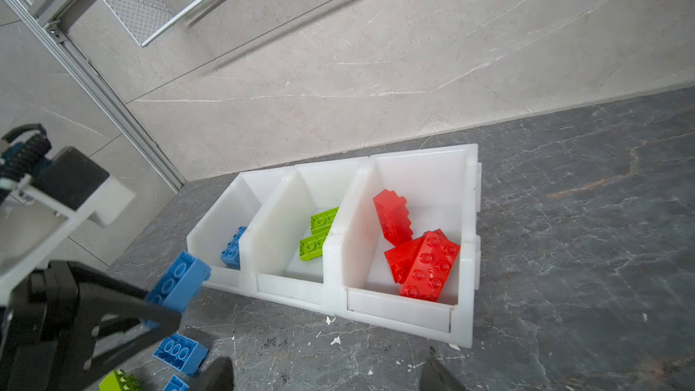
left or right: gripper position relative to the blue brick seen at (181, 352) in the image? right
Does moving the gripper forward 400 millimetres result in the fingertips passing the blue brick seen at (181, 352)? yes
